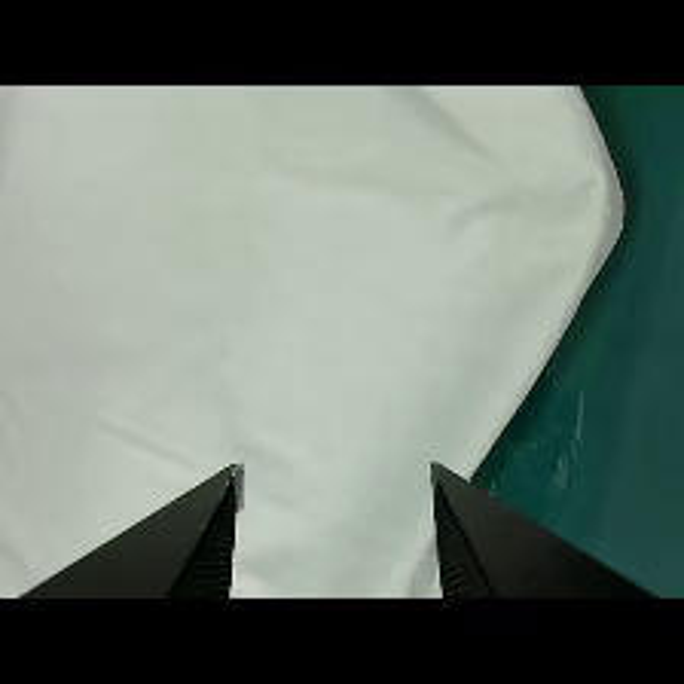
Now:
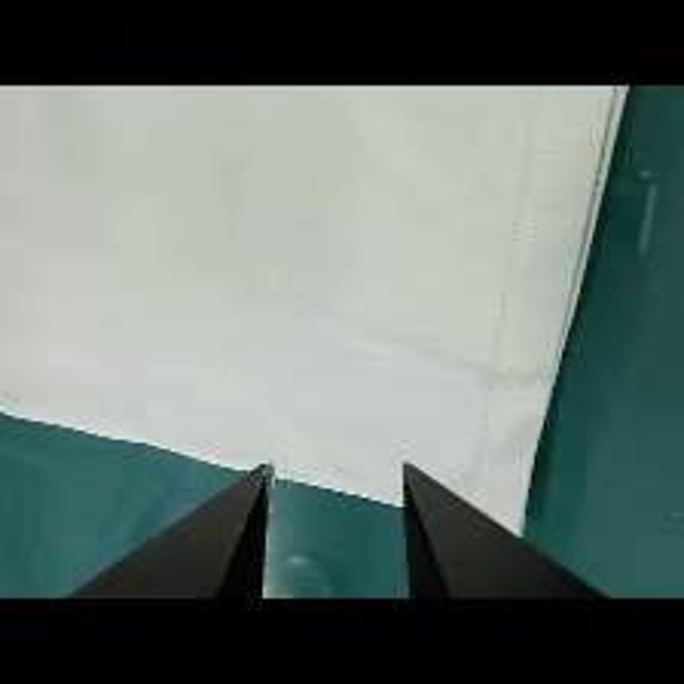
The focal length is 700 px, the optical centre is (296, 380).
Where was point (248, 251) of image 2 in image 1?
[312, 375]
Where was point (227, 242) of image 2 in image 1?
[296, 367]
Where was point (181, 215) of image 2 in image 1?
[262, 344]
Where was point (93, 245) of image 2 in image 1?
[183, 364]
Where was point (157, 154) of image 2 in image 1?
[252, 298]
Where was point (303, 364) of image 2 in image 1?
[343, 472]
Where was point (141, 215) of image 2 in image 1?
[230, 342]
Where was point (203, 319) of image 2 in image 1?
[264, 429]
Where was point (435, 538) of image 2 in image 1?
on the gripper
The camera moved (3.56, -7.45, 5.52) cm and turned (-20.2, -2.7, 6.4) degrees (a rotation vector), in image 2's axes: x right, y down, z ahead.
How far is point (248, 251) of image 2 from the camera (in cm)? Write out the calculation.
Same point in image 1: (312, 375)
Lens distortion: small
Corrected for the turn = (312, 375) rotated by (20.2, 2.7, -6.4) degrees = (332, 113)
Disparity in y = 113 - 251 = -138 px
Pixels from centre = 113 - 380 = -267 px
Depth = (focal length * move down - pixels from centre * move ahead) / disparity = (700 * (-7.45) - (-267) * 5.52) / (-138) = (-5215 - (-1473.84)) / (-138) = -3741.16 / (-138) = 27.1 cm
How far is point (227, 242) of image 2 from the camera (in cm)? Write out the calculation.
Same point in image 1: (296, 367)
Lens distortion: small
Corrected for the turn = (296, 367) rotated by (20.2, 2.7, -6.4) degrees = (314, 106)
Disparity in y = 106 - 242 = -136 px
Pixels from centre = 106 - 380 = -274 px
Depth = (focal length * move down - pixels from centre * move ahead) / disparity = (700 * (-7.45) - (-274) * 5.52) / (-136) = (-5215 - (-1512.48)) / (-136) = -3702.52 / (-136) = 27.2 cm
